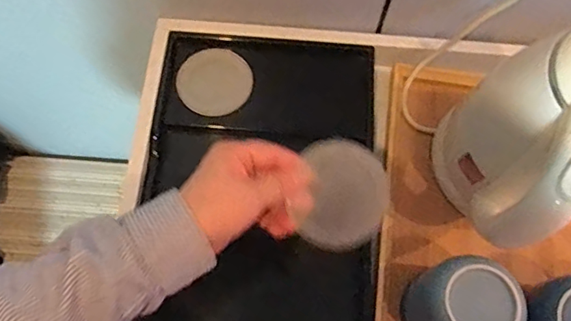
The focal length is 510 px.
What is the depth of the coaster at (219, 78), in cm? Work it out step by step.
Opposite edges: (175, 82), (253, 82)
True size ~ 8.2 cm
Size in the image = 253 - 175 = 78 px
Distance from the camera = focal length * true size / size in the image = 510 * 8.2 / 78 = 53.6 cm
